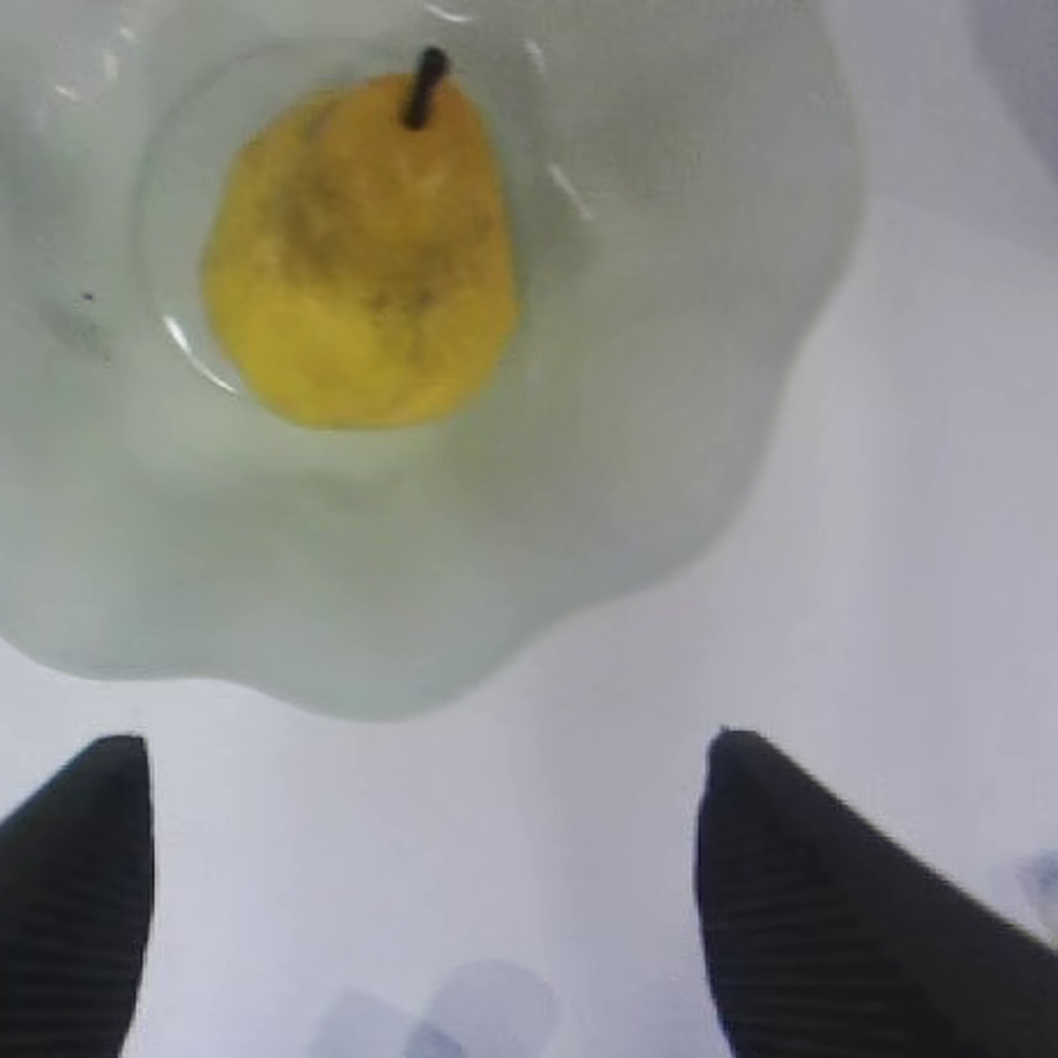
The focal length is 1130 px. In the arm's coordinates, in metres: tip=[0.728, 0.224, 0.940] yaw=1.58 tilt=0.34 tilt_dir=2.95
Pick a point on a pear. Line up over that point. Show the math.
Pear: at (356, 270)
Spot straight below the gripper: (374, 623)
Offset right in the image ≈ -0.006 m
Offset up in the image ≈ 0.074 m
Image right, in the arm's axes = (cos(yaw), sin(yaw)) = (cos(1.58), sin(1.58)) = (-0.009, 1.000)
Image up, in the arm's axes = (-sin(yaw), cos(yaw)) = (-1.000, -0.009)
Move = offset right × image right + offset up × image up = -0.006 × (-0.009, 1.000) + 0.074 × (-1.000, -0.009) = (-0.074, -0.007) m
Goal = tip + move = (0.728, 0.224) + (-0.074, -0.007) = (0.654, 0.217) m
Length of the move = √((-0.074)² + (-0.007)²) = 0.074 m
Lined up before the move (within 0.02 m)? 0.074 ≥ 0.02, so no
